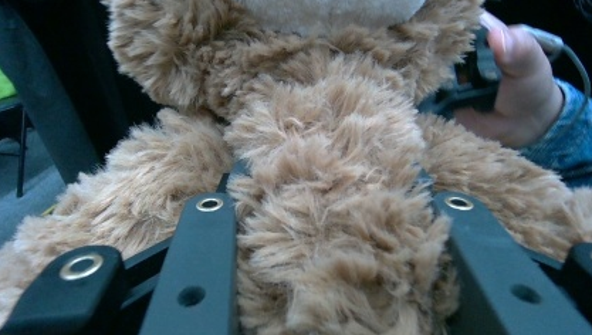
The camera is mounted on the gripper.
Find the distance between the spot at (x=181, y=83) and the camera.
113 millimetres
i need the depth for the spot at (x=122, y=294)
61 millimetres
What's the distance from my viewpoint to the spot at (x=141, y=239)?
88 millimetres
